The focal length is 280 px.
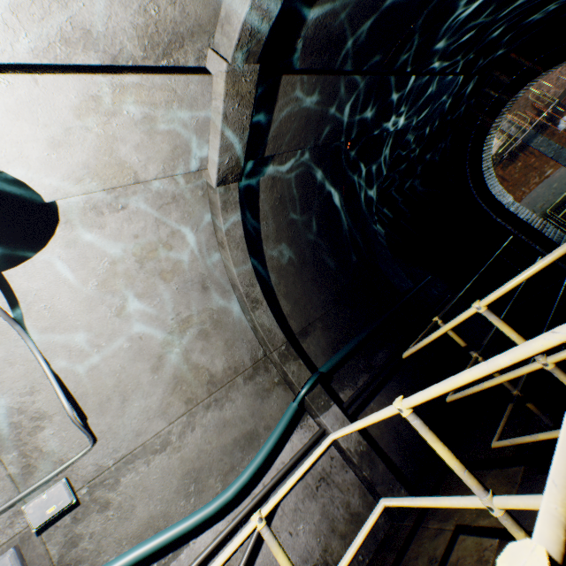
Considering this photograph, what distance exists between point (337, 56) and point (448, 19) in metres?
1.75

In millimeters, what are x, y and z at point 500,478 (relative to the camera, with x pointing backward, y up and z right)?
(-2426, -1672, 1861)

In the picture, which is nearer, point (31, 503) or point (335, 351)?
point (31, 503)

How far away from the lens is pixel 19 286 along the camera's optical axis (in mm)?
2297

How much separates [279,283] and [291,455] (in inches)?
83.9

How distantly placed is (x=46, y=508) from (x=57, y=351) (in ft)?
4.04

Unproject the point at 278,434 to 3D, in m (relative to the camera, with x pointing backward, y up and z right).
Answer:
(-3.11, -1.67, -0.05)

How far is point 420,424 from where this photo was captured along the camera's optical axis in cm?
134

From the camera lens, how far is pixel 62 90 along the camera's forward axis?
1686 mm

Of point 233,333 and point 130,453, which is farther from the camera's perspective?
point 233,333

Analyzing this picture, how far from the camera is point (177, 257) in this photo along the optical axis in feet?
10.3

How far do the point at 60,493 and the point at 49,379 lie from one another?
3.06 ft

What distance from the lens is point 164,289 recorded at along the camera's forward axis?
3.10 meters

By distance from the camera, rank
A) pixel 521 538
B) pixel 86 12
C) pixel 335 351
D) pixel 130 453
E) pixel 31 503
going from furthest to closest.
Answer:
pixel 335 351
pixel 130 453
pixel 31 503
pixel 86 12
pixel 521 538

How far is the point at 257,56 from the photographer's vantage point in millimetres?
2158

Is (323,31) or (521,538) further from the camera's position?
(323,31)

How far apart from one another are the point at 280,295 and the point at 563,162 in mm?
20773

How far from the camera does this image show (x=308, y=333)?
4.08m

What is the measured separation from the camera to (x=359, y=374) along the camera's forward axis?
4.00m

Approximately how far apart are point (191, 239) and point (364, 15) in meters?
2.76

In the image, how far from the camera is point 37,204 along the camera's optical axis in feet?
7.00

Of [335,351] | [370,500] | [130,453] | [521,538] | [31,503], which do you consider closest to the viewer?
[521,538]

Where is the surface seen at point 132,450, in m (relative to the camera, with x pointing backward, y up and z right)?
(-2.75, -1.63, -1.46)
